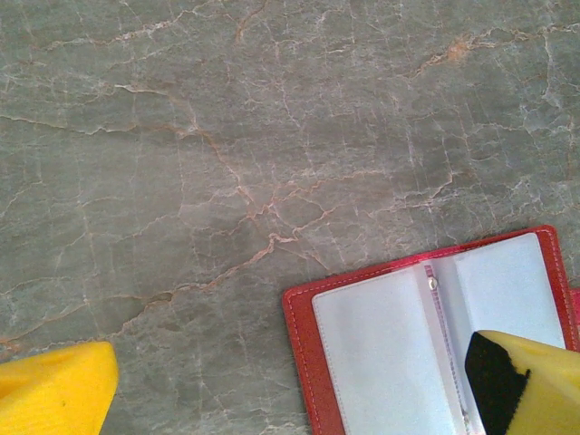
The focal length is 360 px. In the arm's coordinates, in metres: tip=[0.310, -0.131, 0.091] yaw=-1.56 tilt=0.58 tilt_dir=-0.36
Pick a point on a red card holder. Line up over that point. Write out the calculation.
Red card holder: pixel (317, 389)
Where the gripper would land: (252, 304)
Error right in the picture ≈ 0.031 m
Error up in the picture ≈ -0.041 m
Picture right, in the arm's axes = (cos(yaw), sin(yaw)) = (cos(-1.56), sin(-1.56)) = (0.011, -1.000)
Picture up, in the arm's axes = (-sin(yaw), cos(yaw)) = (1.000, 0.011)
Move = error right × picture right + error up × picture up = 0.031 × (0.011, -1.000) + (-0.041) × (1.000, 0.011) = (-0.041, -0.031) m
New position = tip + move = (0.310, -0.131) + (-0.041, -0.031) = (0.269, -0.162) m
Distance to move = √((-0.041)² + (-0.031)²) = 0.051 m
Already lined up (within 0.02 m)? 0.051 ≥ 0.02, so no
